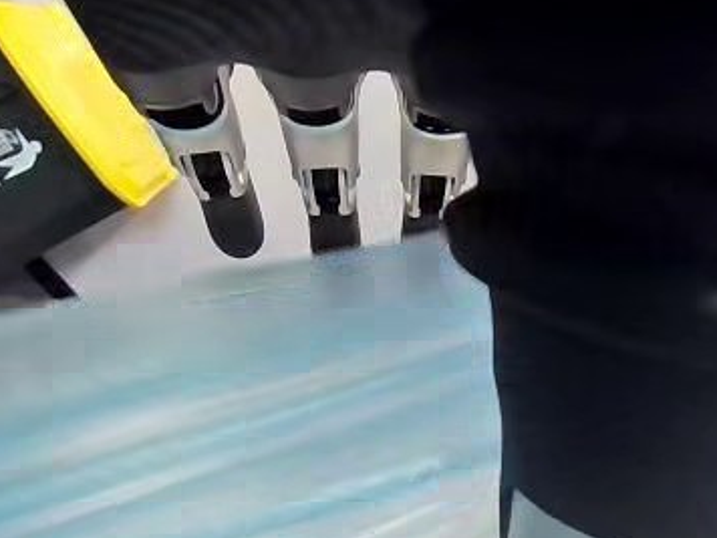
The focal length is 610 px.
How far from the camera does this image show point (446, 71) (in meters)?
0.065

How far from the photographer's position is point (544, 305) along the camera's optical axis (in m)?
0.067

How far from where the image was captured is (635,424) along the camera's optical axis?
0.194ft

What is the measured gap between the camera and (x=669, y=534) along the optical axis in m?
0.060

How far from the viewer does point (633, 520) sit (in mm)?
62

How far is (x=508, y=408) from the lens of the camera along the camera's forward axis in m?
0.076

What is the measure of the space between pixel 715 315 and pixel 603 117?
0.067 ft

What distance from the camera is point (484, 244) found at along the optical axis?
0.072 metres

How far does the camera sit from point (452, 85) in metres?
0.065

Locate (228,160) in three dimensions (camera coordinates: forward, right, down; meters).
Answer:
(0.172, -0.033, -0.027)

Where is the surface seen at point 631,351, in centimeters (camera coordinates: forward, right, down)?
(5.8, 2.8, 0.8)

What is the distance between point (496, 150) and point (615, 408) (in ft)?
0.099

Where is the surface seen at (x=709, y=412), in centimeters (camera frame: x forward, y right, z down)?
(5.5, 3.5, 1.4)

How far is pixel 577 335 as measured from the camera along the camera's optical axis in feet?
0.211

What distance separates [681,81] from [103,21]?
0.078 meters
